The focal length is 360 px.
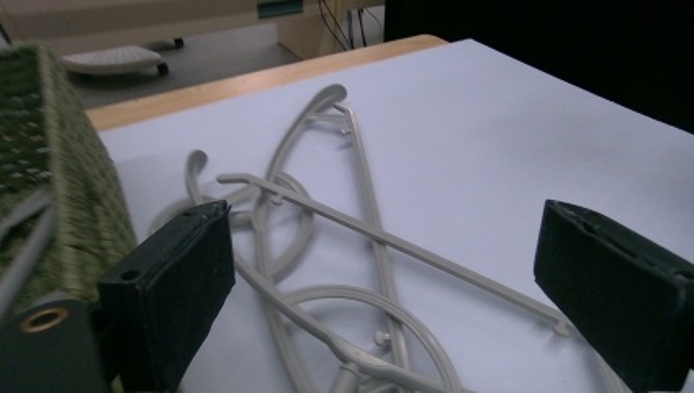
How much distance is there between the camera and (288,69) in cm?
53.9

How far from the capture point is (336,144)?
0.395 m

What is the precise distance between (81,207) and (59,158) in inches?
1.06

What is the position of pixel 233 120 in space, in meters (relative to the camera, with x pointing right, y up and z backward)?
(-0.133, 0.089, -0.417)

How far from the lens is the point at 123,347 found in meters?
0.060

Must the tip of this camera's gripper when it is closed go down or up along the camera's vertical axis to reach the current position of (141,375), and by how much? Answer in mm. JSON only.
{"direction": "down", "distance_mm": 25}

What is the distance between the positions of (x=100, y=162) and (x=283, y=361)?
205 mm

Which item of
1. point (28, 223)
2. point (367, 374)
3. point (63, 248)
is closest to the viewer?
point (63, 248)

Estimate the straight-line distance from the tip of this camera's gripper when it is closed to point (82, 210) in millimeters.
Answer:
153

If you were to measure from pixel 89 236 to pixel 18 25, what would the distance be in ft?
4.331

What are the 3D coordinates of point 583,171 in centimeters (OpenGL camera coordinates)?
(26.2, 2.7, -38.7)

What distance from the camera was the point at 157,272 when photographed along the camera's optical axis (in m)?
0.063

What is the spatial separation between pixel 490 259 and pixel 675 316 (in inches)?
9.55

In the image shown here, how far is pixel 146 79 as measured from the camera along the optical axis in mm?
1668

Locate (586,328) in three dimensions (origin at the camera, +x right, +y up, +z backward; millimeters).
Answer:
(54, -30, -79)

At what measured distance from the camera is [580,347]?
24.0cm

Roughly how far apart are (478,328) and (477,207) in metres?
0.125

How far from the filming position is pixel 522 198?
34.9 centimetres

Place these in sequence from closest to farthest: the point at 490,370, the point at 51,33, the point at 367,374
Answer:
1. the point at 367,374
2. the point at 490,370
3. the point at 51,33

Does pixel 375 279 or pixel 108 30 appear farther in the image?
pixel 108 30

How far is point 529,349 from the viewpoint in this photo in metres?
0.238

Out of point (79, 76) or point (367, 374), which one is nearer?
point (367, 374)

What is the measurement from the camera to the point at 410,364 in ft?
0.726

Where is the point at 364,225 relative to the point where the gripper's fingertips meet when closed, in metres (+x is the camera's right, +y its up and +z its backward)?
(0.004, -0.018, -0.180)

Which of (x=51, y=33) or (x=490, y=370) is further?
(x=51, y=33)

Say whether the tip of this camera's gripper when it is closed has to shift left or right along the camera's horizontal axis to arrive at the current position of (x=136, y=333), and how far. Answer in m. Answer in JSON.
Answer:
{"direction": "left", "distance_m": 0.046}

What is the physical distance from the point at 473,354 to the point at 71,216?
0.240m
